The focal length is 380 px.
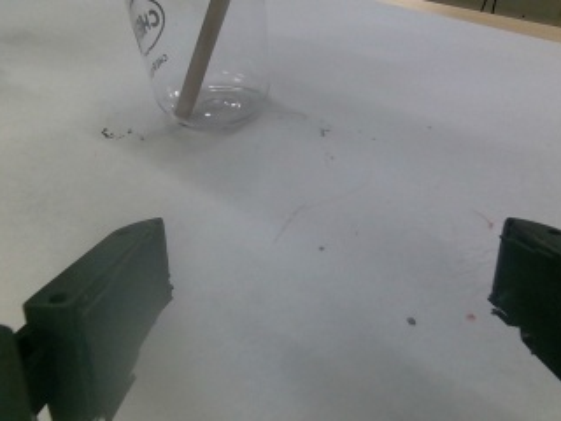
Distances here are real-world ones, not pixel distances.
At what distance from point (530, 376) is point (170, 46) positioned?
0.702 ft

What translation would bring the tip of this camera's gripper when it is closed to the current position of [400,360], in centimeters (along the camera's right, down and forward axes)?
(2.7, 4.5, 1.7)

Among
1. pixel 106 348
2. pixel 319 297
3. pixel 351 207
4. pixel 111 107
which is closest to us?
pixel 106 348

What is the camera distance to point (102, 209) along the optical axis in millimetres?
189

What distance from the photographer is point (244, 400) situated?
0.403 ft

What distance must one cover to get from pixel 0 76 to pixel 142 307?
30.9 centimetres

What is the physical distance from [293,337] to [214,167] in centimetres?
10.6

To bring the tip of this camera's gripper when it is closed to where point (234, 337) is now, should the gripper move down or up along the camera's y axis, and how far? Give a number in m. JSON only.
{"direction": "down", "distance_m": 0.039}

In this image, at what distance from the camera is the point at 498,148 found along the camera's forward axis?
0.21 meters

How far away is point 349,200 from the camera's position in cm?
18.5

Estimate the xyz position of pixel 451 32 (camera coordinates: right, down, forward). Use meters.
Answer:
(0.151, -0.157, 0.327)

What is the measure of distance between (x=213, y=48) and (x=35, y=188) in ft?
0.39

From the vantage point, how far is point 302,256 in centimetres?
16.2

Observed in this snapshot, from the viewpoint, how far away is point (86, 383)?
0.205 feet

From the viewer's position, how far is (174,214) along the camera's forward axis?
18.4 centimetres

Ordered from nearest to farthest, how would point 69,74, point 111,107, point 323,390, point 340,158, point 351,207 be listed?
point 323,390 → point 351,207 → point 340,158 → point 111,107 → point 69,74

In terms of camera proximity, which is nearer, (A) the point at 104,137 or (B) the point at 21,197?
(B) the point at 21,197

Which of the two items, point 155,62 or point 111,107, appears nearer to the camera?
point 155,62

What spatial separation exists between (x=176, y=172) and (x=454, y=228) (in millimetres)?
142

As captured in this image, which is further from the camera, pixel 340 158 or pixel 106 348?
pixel 340 158

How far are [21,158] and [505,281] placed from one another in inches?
9.60

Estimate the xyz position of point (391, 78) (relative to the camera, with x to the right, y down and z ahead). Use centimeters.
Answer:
(8.1, -9.6, 27.2)

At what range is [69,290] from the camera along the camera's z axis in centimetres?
6.4

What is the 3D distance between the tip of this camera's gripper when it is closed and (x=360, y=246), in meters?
0.06

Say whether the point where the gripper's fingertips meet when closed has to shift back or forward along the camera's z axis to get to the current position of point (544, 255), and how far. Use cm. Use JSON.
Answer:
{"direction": "back", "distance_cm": 3.6}

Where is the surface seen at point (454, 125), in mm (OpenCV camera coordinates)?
(106, -52, 226)

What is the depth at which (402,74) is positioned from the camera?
0.28 metres
